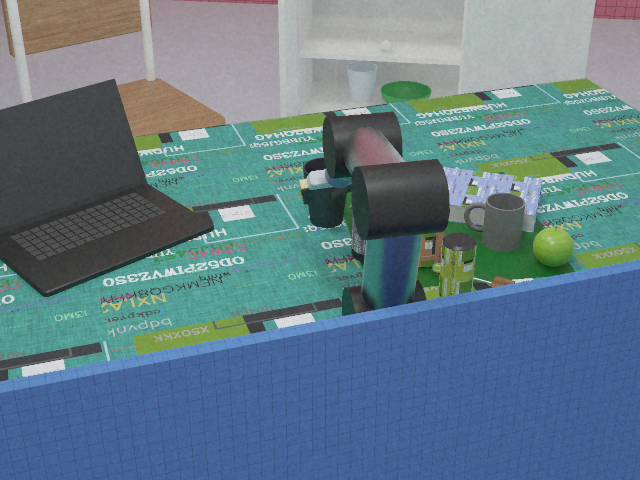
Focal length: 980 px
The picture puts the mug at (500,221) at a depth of 5.6 feet.
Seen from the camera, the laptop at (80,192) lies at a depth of 6.1 feet.
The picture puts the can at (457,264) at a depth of 4.9 feet.
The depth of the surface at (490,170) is 6.7 feet.
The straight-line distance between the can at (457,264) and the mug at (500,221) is 0.8 feet.
